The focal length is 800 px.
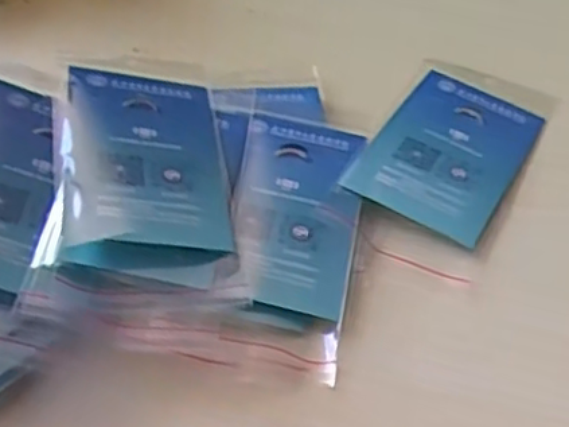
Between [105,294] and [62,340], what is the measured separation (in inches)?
1.12

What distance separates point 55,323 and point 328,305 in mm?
129

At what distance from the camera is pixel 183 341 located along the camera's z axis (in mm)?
355

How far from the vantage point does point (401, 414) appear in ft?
1.156

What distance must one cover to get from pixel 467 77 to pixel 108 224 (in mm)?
274

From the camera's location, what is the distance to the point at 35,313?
35.8 centimetres

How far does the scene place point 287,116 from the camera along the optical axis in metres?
0.487

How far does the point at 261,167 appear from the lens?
444 millimetres

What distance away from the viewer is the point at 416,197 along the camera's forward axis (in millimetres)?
439

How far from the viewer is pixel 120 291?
37.8cm

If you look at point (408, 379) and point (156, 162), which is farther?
point (156, 162)

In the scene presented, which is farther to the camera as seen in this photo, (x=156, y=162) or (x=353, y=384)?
(x=156, y=162)

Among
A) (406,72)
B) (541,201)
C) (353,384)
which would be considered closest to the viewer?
(353,384)

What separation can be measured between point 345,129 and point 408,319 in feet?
0.459

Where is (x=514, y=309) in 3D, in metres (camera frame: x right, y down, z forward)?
(0.115, 0.048, 0.398)

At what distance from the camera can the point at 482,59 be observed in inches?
22.02

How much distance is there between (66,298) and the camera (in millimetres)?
370

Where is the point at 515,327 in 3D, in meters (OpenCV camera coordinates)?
(0.113, 0.056, 0.391)

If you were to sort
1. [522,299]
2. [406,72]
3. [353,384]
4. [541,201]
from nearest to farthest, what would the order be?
1. [353,384]
2. [522,299]
3. [541,201]
4. [406,72]

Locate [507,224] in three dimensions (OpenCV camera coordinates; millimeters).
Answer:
(123, 6, 440)

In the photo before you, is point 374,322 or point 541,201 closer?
point 374,322

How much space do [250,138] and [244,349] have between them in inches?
5.56
